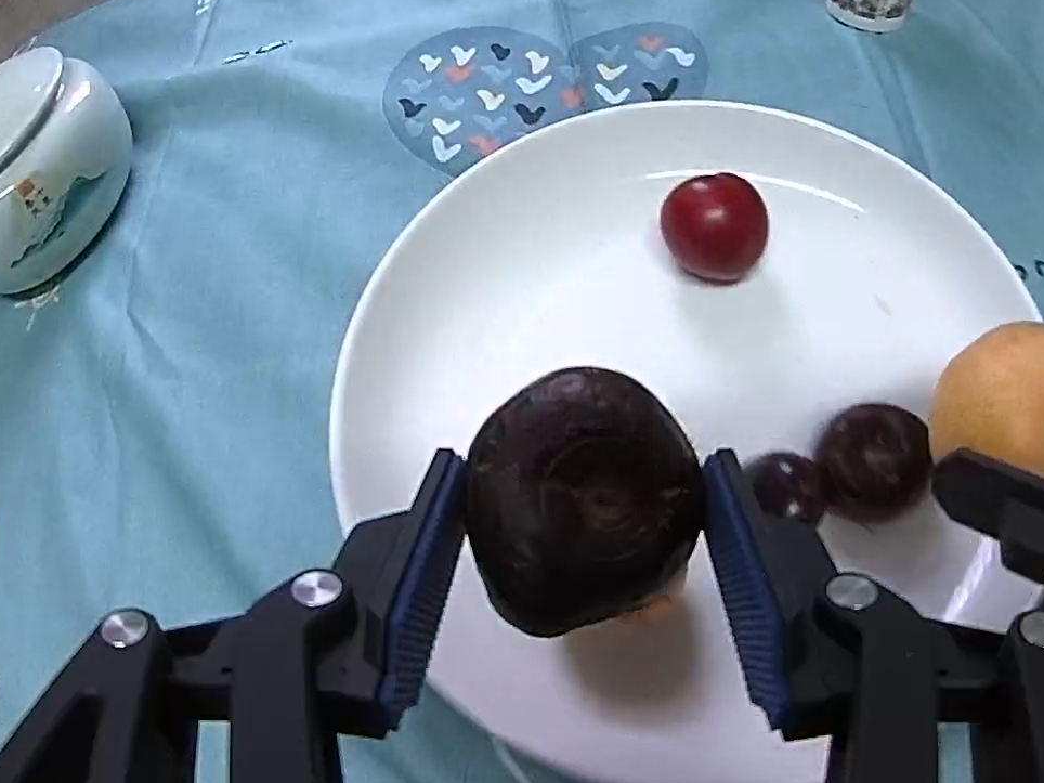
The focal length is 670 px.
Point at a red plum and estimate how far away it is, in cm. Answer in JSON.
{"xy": [715, 227], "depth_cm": 23.3}
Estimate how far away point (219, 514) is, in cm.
20.6
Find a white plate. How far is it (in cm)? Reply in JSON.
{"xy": [474, 301], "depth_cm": 24.4}
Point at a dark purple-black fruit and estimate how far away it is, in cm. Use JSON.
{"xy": [588, 512], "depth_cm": 10.7}
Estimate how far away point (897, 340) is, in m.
0.238
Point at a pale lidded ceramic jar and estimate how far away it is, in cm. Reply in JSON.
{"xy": [25, 177], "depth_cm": 22.7}
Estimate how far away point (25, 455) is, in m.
0.218
